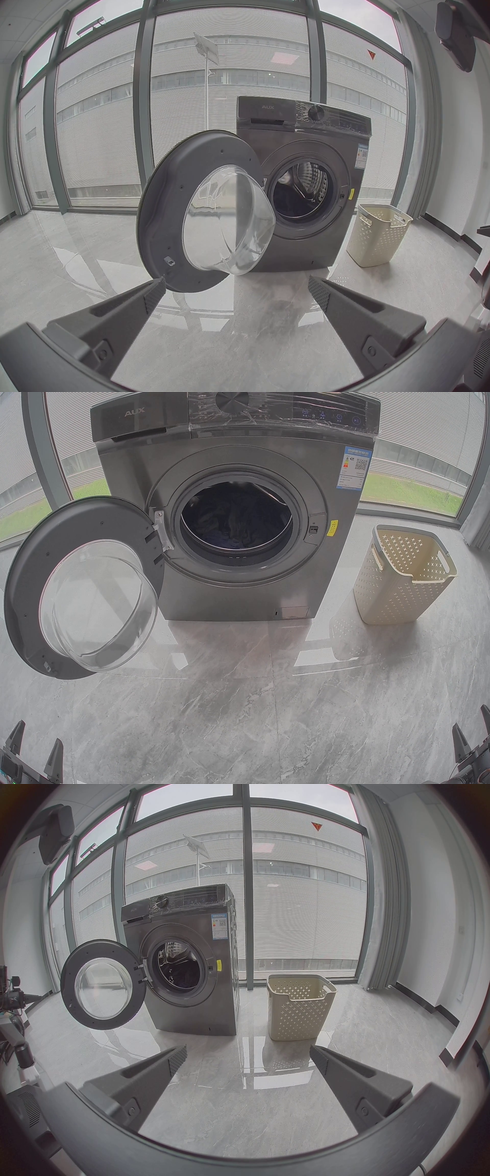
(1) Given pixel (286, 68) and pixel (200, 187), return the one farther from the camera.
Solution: pixel (286, 68)
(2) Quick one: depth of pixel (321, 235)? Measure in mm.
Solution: 703
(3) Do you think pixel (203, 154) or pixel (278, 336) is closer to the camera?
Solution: pixel (203, 154)
